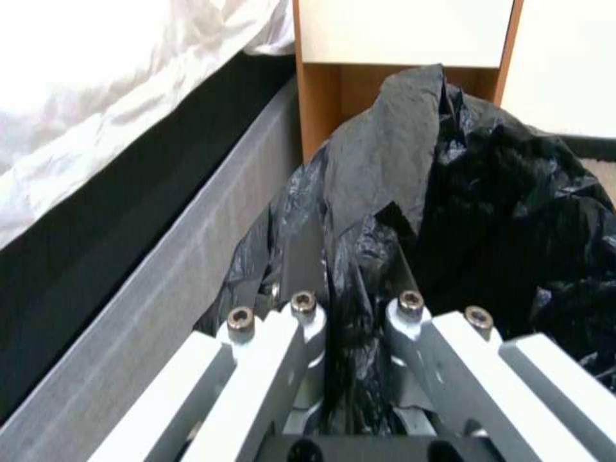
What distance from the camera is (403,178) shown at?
12.3 centimetres

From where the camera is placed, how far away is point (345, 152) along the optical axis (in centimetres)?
13.6

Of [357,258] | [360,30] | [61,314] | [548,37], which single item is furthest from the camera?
[548,37]

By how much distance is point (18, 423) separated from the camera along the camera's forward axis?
0.292 metres

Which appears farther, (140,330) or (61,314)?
(140,330)

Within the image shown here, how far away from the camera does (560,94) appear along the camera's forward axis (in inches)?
31.22

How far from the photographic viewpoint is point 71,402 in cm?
32.4

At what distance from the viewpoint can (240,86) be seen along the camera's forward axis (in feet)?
1.963

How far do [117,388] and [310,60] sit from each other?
526mm

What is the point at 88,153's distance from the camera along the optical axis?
11.43 inches

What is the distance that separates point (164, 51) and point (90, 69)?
100mm

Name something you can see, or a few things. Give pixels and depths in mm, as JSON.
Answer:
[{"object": "bag", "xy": [385, 167], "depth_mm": 126}]

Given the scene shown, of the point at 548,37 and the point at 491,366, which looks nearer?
the point at 491,366

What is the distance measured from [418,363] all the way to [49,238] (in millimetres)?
358

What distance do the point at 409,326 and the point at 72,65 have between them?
12.15 inches

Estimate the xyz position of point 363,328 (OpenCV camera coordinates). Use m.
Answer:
(0.017, 0.023, 0.097)

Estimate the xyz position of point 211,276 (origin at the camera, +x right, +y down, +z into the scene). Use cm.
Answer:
(-16.2, 5.8, 52.7)

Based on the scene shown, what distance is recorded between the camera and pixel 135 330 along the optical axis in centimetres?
38.9
